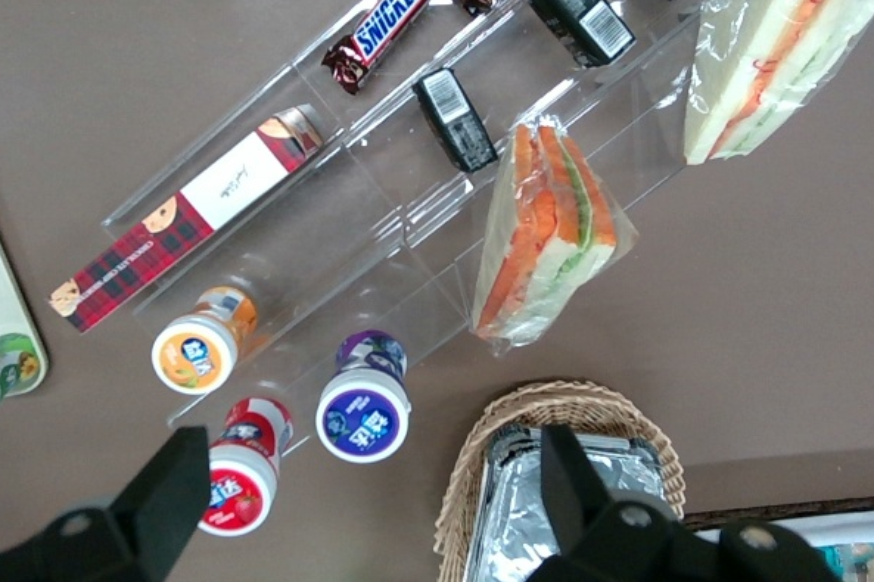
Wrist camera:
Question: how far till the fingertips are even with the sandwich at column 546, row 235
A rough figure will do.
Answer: 14 cm ahead.

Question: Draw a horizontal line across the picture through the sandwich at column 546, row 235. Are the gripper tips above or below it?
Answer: In the picture, the gripper tips are below the sandwich at column 546, row 235.

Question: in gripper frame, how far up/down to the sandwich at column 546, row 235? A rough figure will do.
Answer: Go 4 cm up.

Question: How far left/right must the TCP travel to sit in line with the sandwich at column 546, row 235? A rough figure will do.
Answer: About 8 cm right.

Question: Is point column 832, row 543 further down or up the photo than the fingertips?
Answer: Point column 832, row 543 is further down in the photo.

